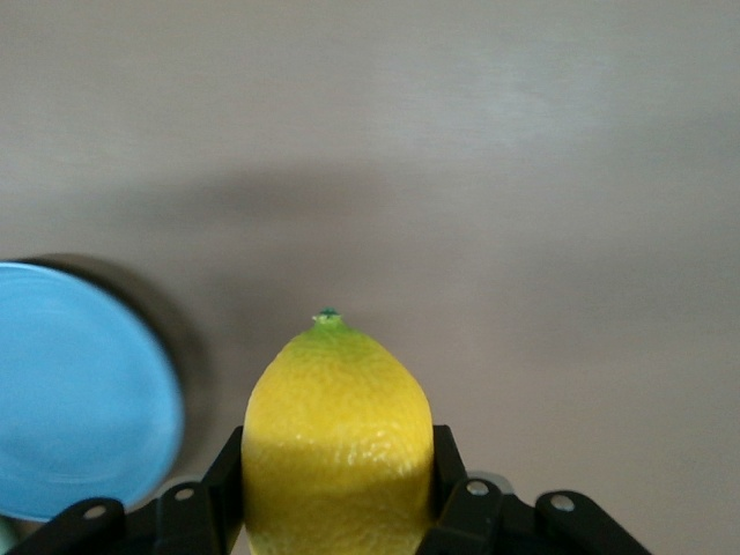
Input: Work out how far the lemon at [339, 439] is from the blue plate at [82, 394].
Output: Straight line: 28.3 centimeters.
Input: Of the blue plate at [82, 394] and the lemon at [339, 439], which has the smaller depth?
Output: The lemon is in front.
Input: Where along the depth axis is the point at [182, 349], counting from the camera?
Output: The camera is 31.3 centimeters from the point at [182, 349].
